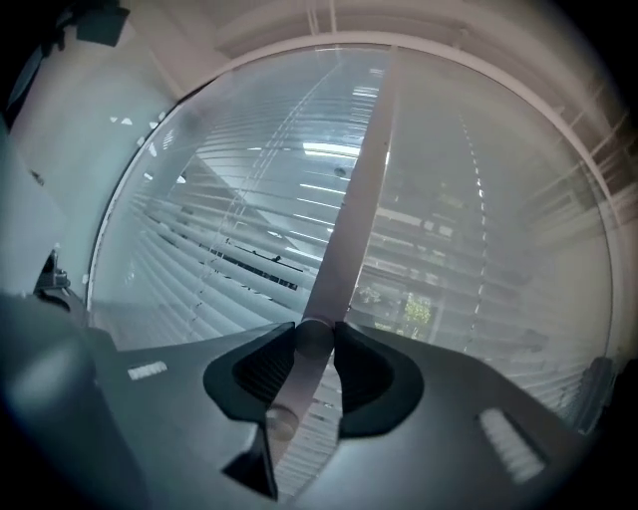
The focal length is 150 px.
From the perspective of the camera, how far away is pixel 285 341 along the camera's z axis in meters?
0.089

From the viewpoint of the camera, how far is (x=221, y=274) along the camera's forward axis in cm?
17.5

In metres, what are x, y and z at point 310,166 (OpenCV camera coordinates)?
(-0.007, -0.111, 0.192)

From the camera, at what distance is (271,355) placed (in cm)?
7.5

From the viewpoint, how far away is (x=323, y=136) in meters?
0.202

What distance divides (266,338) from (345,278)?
0.067 meters

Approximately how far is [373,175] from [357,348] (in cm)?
14.3

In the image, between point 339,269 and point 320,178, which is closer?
point 339,269

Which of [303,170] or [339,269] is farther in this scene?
[303,170]

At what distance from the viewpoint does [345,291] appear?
108 millimetres

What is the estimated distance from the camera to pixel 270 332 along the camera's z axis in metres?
0.083

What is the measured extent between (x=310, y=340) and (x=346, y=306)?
0.037 metres

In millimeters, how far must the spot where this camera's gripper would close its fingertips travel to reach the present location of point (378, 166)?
152

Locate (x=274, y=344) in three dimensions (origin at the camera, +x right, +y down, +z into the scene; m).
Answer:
(-0.024, 0.056, 0.078)

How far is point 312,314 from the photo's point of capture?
0.120 meters

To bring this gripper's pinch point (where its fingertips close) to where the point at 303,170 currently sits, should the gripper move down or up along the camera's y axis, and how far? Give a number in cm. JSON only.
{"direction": "up", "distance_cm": 15.9}

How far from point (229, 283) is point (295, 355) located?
121 millimetres

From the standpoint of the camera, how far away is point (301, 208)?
181 millimetres

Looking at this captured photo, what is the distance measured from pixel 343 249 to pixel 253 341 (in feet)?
0.284

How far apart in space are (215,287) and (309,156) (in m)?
0.220

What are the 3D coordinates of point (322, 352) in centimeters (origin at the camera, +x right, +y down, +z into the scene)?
(0.5, 7.5, 9.7)

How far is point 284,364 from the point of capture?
8.8 centimetres

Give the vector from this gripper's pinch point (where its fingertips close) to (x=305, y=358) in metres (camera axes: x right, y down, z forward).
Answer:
(-0.001, 0.029, -0.009)
